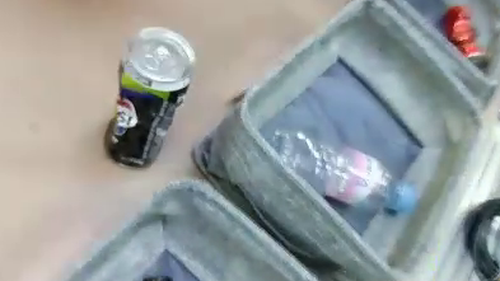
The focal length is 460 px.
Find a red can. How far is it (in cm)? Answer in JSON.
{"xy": [457, 26], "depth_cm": 64.8}
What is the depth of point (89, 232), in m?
0.397
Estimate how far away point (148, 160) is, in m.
0.425
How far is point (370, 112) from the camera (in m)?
0.558
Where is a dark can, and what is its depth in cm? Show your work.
Pixel: (158, 64)
Endpoints: (120, 88), (178, 108)
Size in pixels = √((178 − 120)² + (108 − 88)²) = 61 px
Actual size ≈ 4.8 cm
Depth = focal length × actual size ÷ size in pixels = 460 × 4.8 ÷ 61 = 36.2 cm
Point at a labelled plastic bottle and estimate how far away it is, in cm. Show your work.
Pixel: (344, 173)
Endpoints: (334, 198), (351, 149)
Size in pixels = √((351 − 334)² + (198 − 149)²) = 52 px
Actual size ≈ 5.4 cm
Depth = focal length × actual size ÷ size in pixels = 460 × 5.4 ÷ 52 = 47.8 cm
